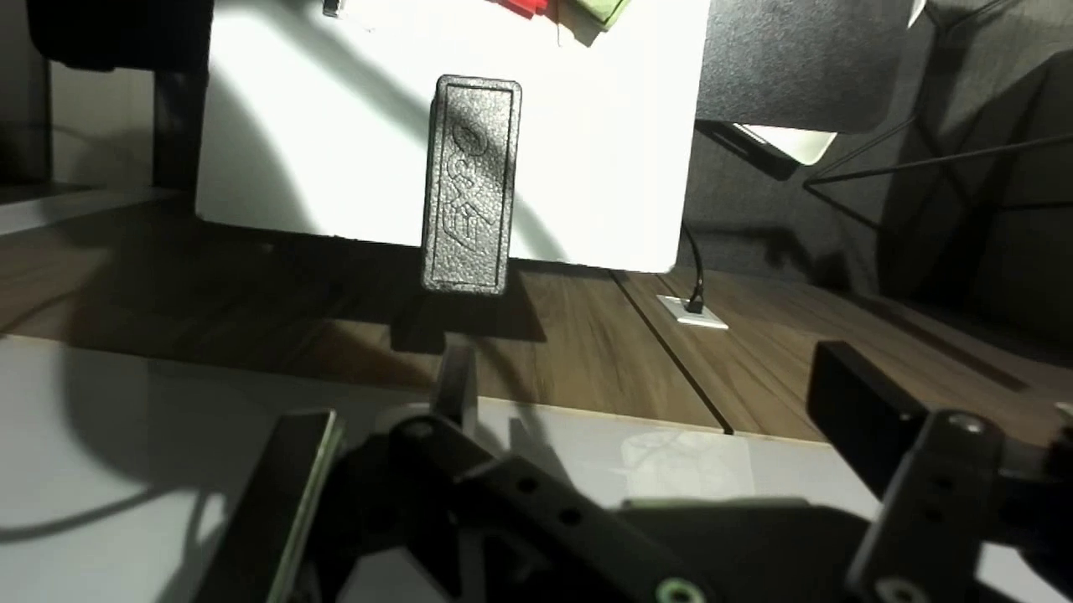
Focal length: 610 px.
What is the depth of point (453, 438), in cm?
11.0
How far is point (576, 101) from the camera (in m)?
0.380
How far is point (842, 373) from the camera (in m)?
0.146
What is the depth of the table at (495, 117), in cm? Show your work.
Actual span ≈ 29.9 cm
Endpoints: (209, 89), (692, 137)
Span in pixels = sqrt((692 - 209)^2 + (137 - 89)^2) = 485 px
Depth = focal length * actual span / span in pixels = 610 * 29.9 / 485 = 37.6 cm
